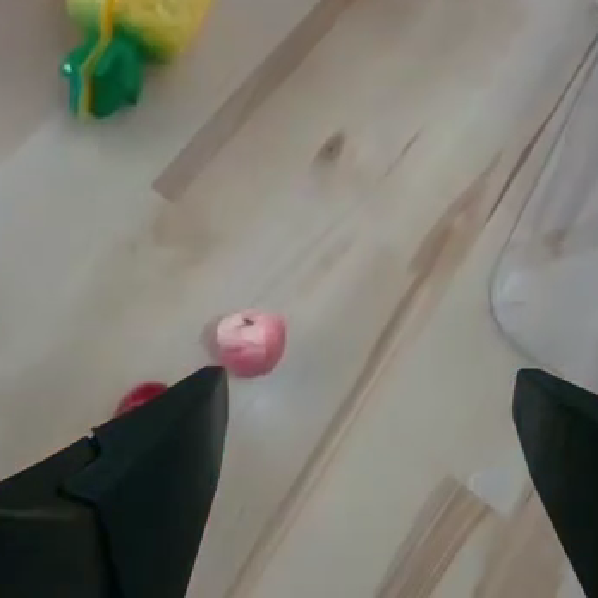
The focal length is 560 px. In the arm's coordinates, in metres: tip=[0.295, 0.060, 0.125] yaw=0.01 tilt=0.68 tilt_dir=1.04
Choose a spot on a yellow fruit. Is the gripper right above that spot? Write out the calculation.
Yellow fruit: pixel (140, 14)
Where the gripper would land: (232, 405)
Offset right in the picture ≈ -0.047 m
Offset up in the picture ≈ 0.131 m
Picture right, in the arm's axes = (cos(yaw), sin(yaw)) = (cos(0.01), sin(0.01)) = (1.000, 0.010)
Picture up, in the arm's axes = (-sin(yaw), cos(yaw)) = (-0.010, 1.000)
Move = offset right * picture right + offset up * picture up = -0.047 * (1.000, 0.010) + 0.131 * (-0.010, 1.000) = (-0.048, 0.131) m
Target = tip + move = (0.295, 0.060) + (-0.048, 0.131) = (0.247, 0.191) m
Distance to move = sqrt((-0.048)^2 + 0.131^2) = 0.140 m
Lined up (within 0.02 m)? 0.140 >= 0.02, so no
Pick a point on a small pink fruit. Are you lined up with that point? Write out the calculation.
Small pink fruit: pixel (253, 339)
Where the gripper would land: (232, 405)
Offset right in the picture ≈ 0.003 m
Offset up in the picture ≈ 0.024 m
Picture right, in the arm's axes = (cos(yaw), sin(yaw)) = (cos(0.01), sin(0.01)) = (1.000, 0.010)
Picture up, in the arm's axes = (-sin(yaw), cos(yaw)) = (-0.010, 1.000)
Move = offset right * picture right + offset up * picture up = 0.003 * (1.000, 0.010) + 0.024 * (-0.010, 1.000) = (0.003, 0.024) m
Target = tip + move = (0.295, 0.060) + (0.003, 0.024) = (0.298, 0.084) m
Distance to move = sqrt(0.003^2 + 0.024^2) = 0.024 m
Lined up (within 0.02 m)? 0.024 >= 0.02, so no
